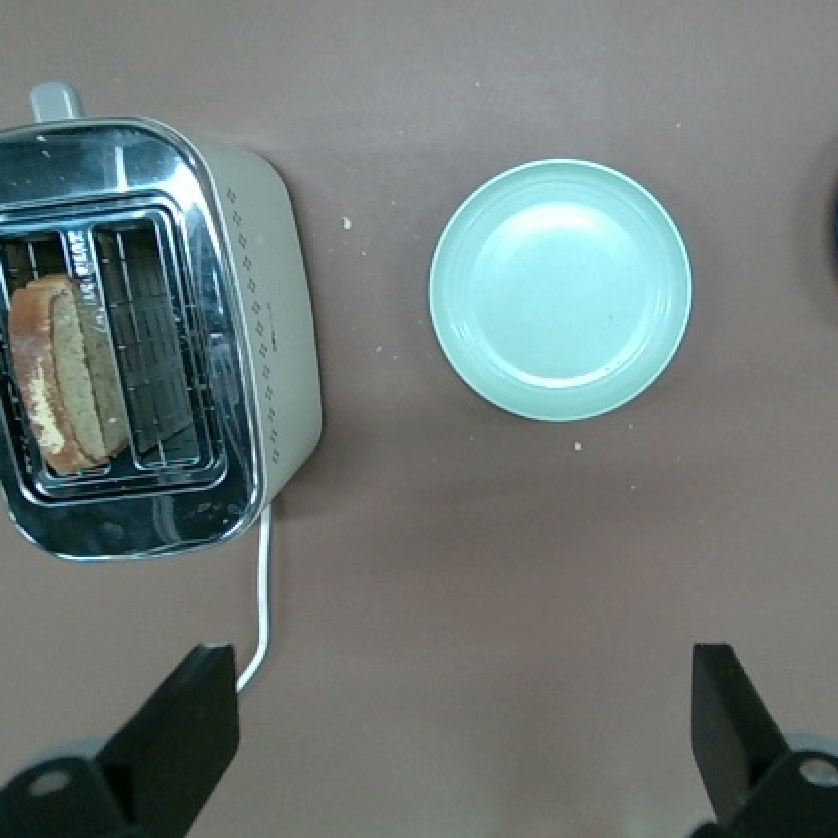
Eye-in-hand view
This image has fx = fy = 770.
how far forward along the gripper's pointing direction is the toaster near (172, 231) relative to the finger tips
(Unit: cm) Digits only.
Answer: 26.2
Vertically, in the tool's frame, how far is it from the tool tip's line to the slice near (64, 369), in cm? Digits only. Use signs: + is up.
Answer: +4.2
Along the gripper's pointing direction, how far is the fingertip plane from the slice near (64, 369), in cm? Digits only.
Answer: 23.4
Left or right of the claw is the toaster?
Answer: left
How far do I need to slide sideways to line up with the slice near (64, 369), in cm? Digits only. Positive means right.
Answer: -22.2
